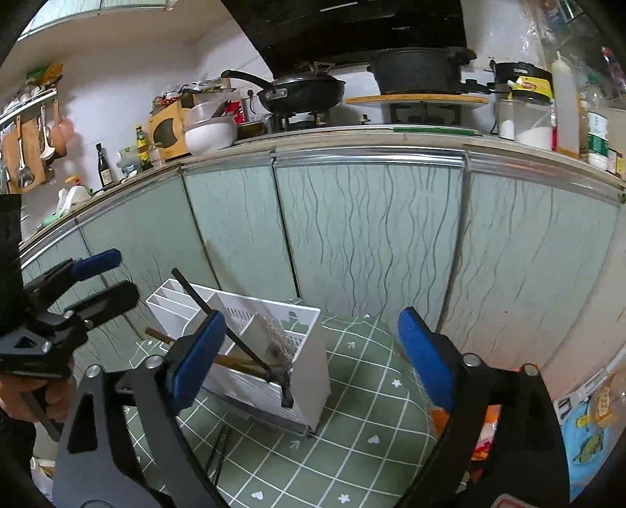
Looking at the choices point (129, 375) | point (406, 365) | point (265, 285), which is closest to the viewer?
point (129, 375)

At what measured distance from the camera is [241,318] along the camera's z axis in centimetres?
29.1

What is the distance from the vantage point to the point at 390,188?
18.36 inches

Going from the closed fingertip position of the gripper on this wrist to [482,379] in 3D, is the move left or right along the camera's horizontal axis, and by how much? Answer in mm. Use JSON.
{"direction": "right", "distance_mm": 60}

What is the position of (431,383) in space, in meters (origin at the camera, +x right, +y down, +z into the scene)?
(0.049, 0.054, 0.077)

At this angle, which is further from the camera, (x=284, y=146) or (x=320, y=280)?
(x=320, y=280)

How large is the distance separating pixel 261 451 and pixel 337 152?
56.1 cm

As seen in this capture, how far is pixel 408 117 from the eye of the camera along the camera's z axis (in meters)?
0.63

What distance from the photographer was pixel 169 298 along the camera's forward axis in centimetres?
28.7

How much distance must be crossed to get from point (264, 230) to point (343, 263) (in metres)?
0.26

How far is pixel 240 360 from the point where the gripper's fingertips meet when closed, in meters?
0.13

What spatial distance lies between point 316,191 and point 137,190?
2.019ft

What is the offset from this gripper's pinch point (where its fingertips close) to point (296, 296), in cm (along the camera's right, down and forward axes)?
(-4.9, 12.0, 66.7)

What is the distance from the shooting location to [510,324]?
0.43m

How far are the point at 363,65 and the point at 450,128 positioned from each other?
66.4 centimetres

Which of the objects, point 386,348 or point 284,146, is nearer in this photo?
point 386,348

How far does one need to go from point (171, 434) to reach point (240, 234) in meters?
0.77

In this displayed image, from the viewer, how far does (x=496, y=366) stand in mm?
498

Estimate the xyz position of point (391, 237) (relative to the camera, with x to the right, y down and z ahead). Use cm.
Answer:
(18.1, -2.8, 52.0)

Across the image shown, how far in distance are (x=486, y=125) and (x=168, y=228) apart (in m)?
1.28

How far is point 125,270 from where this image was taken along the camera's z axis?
25.47 inches

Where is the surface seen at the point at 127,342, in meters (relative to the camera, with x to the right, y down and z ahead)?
(-0.680, 0.347, 0.651)

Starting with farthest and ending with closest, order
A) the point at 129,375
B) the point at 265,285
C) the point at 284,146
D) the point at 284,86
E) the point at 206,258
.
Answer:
the point at 206,258, the point at 265,285, the point at 284,86, the point at 284,146, the point at 129,375

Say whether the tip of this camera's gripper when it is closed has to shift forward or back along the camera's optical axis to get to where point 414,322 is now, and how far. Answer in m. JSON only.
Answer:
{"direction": "back", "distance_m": 0.025}

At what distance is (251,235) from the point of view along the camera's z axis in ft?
2.48

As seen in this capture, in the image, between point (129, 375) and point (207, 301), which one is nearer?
point (129, 375)

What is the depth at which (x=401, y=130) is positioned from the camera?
1.373 ft
